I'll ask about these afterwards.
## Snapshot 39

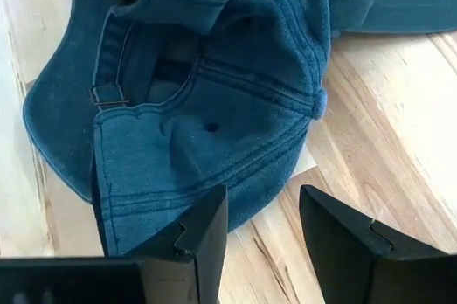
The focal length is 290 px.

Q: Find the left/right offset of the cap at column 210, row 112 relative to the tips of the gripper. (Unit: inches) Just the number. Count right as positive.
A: -1.1
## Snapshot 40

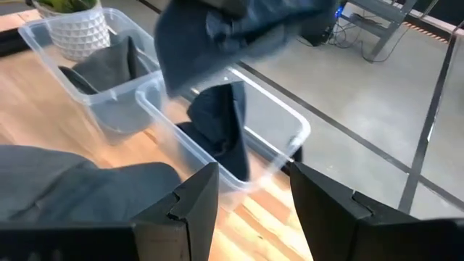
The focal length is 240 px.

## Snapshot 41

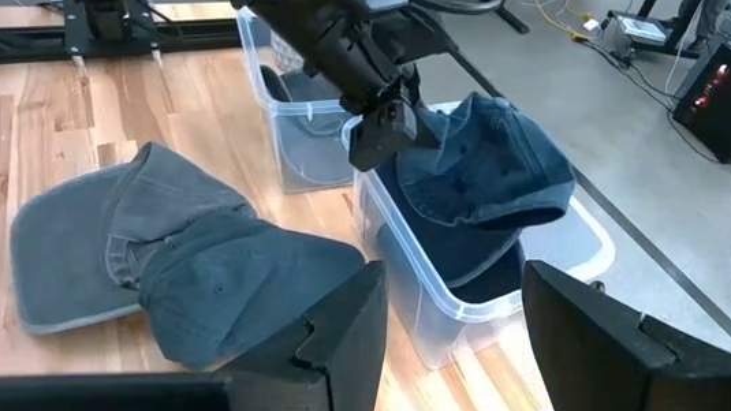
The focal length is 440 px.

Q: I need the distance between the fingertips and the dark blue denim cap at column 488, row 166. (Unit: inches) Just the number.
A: 14.0
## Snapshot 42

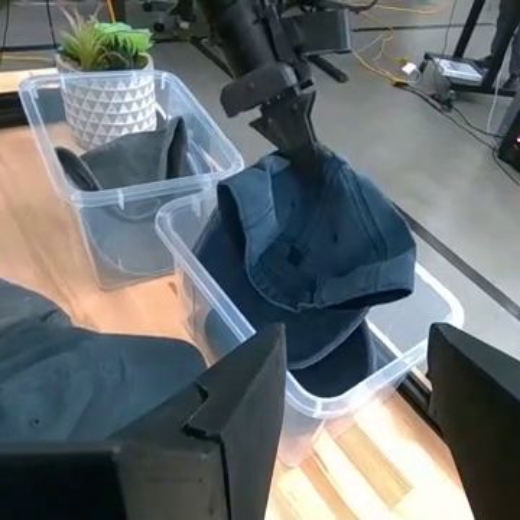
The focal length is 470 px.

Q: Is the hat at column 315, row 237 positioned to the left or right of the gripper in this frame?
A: left
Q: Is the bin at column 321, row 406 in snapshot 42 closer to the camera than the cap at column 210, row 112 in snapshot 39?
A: No.
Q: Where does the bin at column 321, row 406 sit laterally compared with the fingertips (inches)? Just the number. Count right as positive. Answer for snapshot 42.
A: -0.4
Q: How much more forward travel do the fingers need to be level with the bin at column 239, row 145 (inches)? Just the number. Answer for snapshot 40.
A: 12.7
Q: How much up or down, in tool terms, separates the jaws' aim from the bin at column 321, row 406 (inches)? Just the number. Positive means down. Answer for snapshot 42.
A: +6.0
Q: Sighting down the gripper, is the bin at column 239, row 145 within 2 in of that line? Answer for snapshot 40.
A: No.
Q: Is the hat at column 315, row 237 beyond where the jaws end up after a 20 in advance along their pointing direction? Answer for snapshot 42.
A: No.
